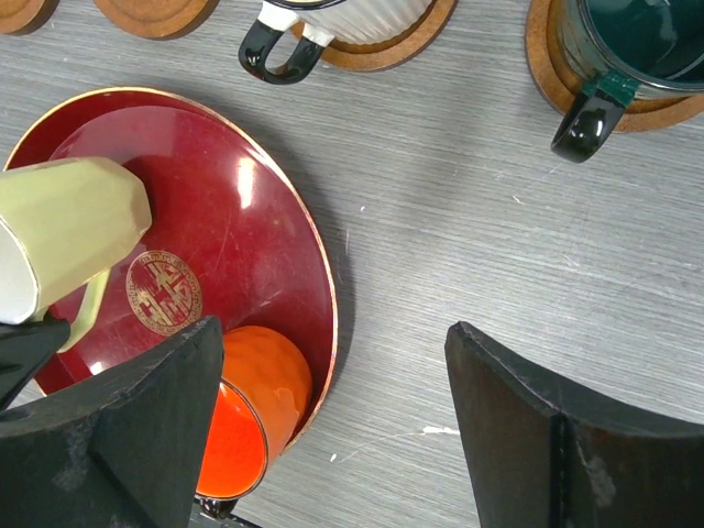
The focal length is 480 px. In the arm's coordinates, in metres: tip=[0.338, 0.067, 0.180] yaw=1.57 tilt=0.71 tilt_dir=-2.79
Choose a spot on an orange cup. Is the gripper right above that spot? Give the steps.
Orange cup: pixel (265, 387)
Going straight down, the gripper lands at: (411, 245)
Error right in the image ~ -0.076 m
Error up in the image ~ -0.081 m
Image right, in the arm's axes = (cos(yaw), sin(yaw)) = (cos(1.57), sin(1.57)) = (0.001, 1.000)
Image up, in the arm's axes = (-sin(yaw), cos(yaw)) = (-1.000, 0.001)
Move = error right * image right + error up * image up = -0.076 * (0.001, 1.000) + (-0.081) * (-1.000, 0.001) = (0.081, -0.076) m
Target = tip + move = (0.338, 0.067) + (0.081, -0.076) = (0.419, -0.009) m
Distance to move = sqrt(0.081**2 + (-0.076)**2) = 0.111 m
Lined up (within 0.02 m)? 0.111 >= 0.02, so no
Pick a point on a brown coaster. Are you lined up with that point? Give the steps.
Brown coaster: pixel (651, 114)
Going straight down, the gripper lands at: (411, 245)
Error right in the image ~ 0.124 m
Error up in the image ~ 0.076 m
Image right, in the arm's axes = (cos(yaw), sin(yaw)) = (cos(1.57), sin(1.57)) = (0.001, 1.000)
Image up, in the arm's axes = (-sin(yaw), cos(yaw)) = (-1.000, 0.001)
Move = error right * image right + error up * image up = 0.124 * (0.001, 1.000) + 0.076 * (-1.000, 0.001) = (-0.076, 0.124) m
Target = tip + move = (0.338, 0.067) + (-0.076, 0.124) = (0.262, 0.191) m
Distance to move = sqrt((-0.076)**2 + 0.124**2) = 0.145 m
Lined up (within 0.02 m)? 0.145 >= 0.02, so no
